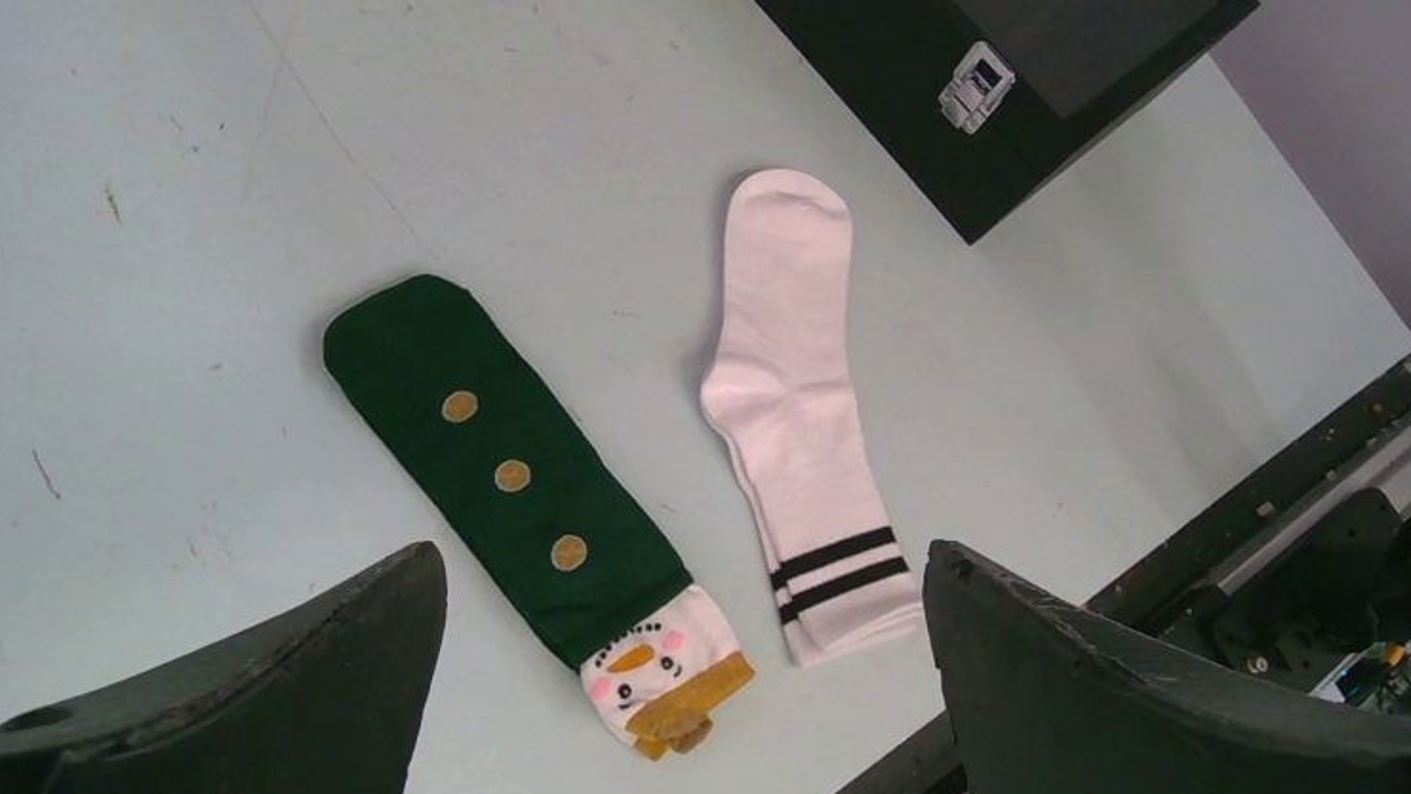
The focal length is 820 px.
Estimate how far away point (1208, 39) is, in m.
0.524
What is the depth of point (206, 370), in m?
0.392
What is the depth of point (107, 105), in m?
0.415
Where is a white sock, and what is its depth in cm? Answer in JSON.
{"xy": [779, 395], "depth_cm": 46.0}
